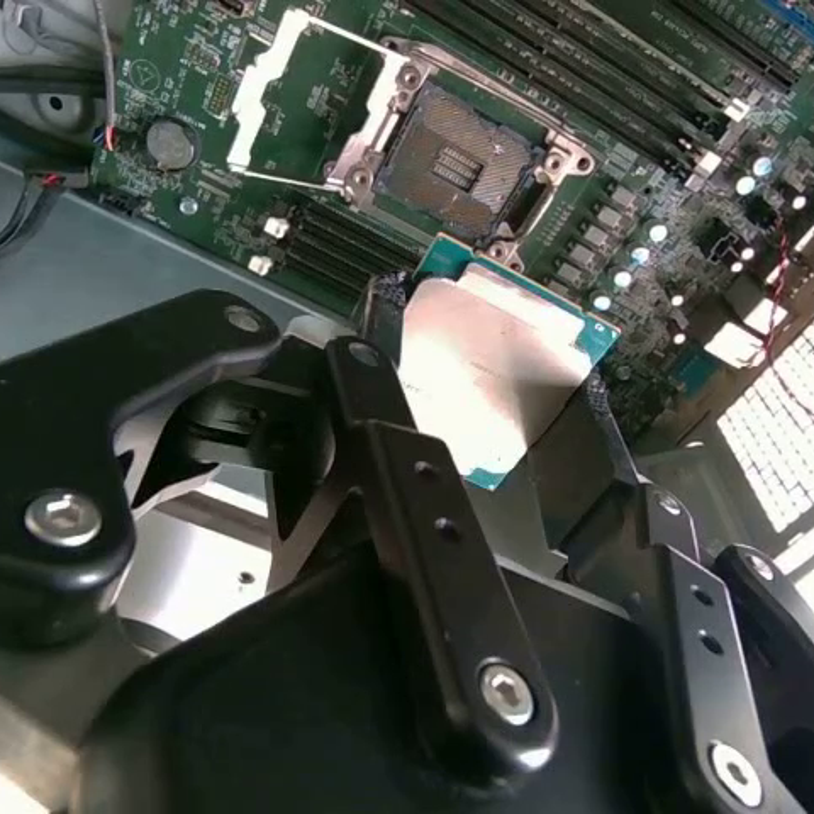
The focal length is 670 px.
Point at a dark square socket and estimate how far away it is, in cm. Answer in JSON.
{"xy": [458, 161], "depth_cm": 29.0}
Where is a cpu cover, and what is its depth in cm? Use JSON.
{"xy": [316, 102], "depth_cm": 28.0}
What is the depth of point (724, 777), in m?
0.066
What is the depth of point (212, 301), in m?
0.104
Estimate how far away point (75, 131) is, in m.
0.304
